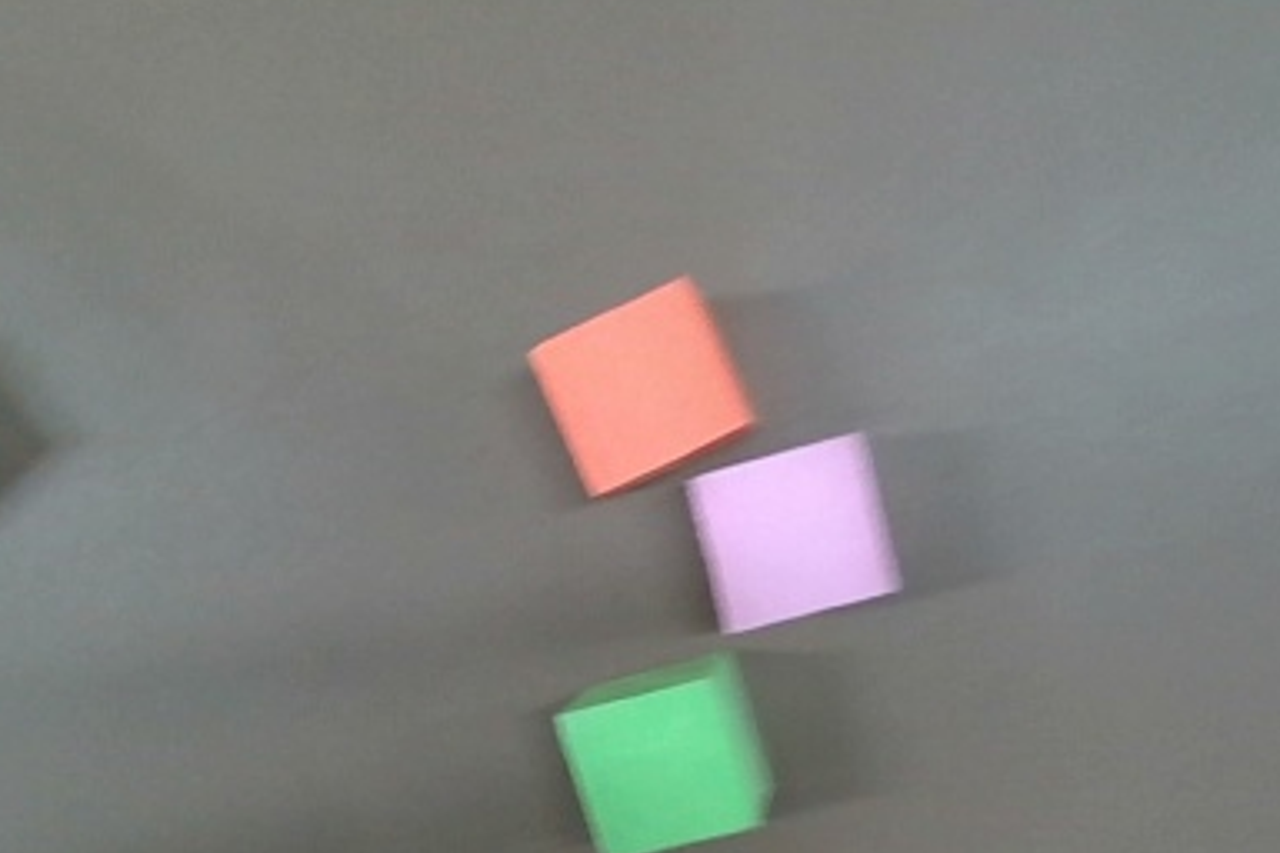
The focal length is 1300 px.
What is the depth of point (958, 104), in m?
0.496
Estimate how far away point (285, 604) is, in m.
0.547
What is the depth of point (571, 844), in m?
0.541
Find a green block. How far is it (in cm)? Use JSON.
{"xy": [661, 748], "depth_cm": 47.1}
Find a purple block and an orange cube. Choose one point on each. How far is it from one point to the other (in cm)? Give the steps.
Purple block: pixel (795, 524), depth ≈ 46.1 cm
Orange cube: pixel (638, 381), depth ≈ 46.1 cm
Gap across the image ≈ 7.6 cm
Depth gap = 46.1 - 46.1 = 0.0 cm
Total distance = √(gap across the image² + depth gap²) = √(7.6² + 0.0²) = 7.6 cm
